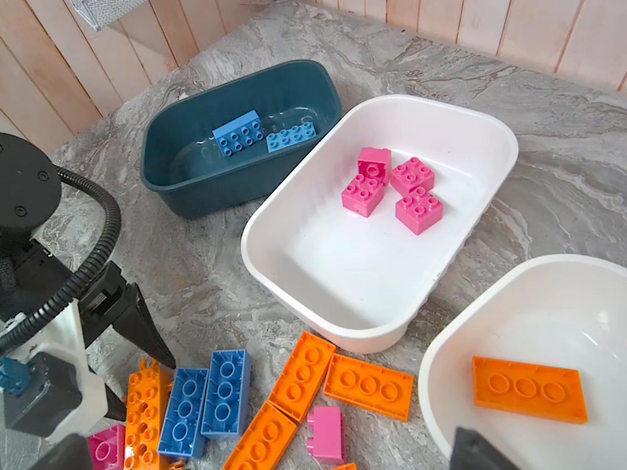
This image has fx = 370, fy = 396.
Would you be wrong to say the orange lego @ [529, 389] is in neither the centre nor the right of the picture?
yes

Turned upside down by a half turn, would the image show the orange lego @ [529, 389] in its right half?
no

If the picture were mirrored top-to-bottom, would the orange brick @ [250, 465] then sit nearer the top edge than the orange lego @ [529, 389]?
yes

